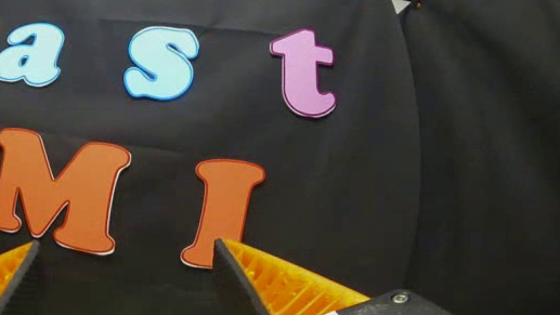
(1) distance from camera to point (7,47)? Roughly is fine.
Solution: 64 cm
(2) distance from camera to point (42,162)? Roughly is fine.
Solution: 66 cm
(3) distance from camera to point (156,154)? Roughly is fine.
Solution: 75 cm
(4) distance from camera to point (69,21)? Roughly is fine.
Solution: 72 cm
(5) distance from camera to point (52,205)? Roughly is fine.
Solution: 66 cm
